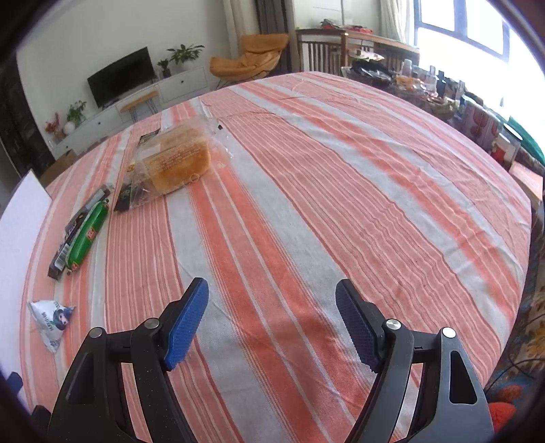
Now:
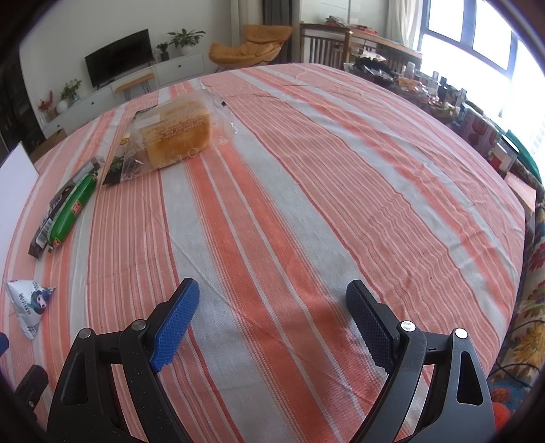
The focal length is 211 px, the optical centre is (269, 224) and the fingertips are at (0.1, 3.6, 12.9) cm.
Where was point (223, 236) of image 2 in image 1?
[223, 256]
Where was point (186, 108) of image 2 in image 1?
[184, 136]
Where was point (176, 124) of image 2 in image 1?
[175, 153]
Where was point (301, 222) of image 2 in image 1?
[293, 240]
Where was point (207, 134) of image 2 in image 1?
[206, 159]
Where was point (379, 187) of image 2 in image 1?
[372, 199]
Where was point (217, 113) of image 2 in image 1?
[213, 140]
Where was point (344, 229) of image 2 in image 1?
[335, 244]
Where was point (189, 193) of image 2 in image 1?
[192, 218]
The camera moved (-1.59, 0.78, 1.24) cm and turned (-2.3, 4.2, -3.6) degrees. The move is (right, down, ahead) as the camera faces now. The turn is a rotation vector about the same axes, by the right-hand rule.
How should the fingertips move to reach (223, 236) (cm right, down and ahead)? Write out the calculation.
In image 1: (223, 256)
Lens distortion: small
With the camera's turn undone = (223, 256) rotated by (2.3, -4.2, 3.6) degrees = (205, 244)
Disparity in x = 205 - 223 = -18 px
Pixels from centre = 205 - 269 = -64 px
Depth = (focal length * move right - pixels from centre * move ahead) / disparity = (211 * (-1.59) - (-64) * 1.24) / (-18) = (-335.49 - (-79.36)) / (-18) = -256.13 / (-18) = 14.2 cm
Right of the camera = (x - centre x) * depth / focal length = (223 - 269) * 14.2 / 211 = -3.1 cm
Down from the camera = (y - centre y) * depth / focal length = (236 - 224) * 14.2 / 211 = 0.8 cm
From the fingertips = (right, down, depth) - fingertips = (-3.1, 0.8, 14.2) - (0.1, 3.6, 12.9) = (-3.2, -2.8, 1.3) cm
Between the fingers? no
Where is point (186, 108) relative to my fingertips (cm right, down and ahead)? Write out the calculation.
In image 1: (184, 136)
Lens distortion: too large to triangulate
Depth ~ 17.2 cm
Right of the camera ~ -8.2 cm
Down from the camera ~ -11.5 cm
From the fingertips = (right, down, depth) - fingertips = (-8.2, -11.5, 17.2) - (0.1, 3.6, 12.9) = (-8.3, -15.1, 4.3) cm
Between the fingers? no
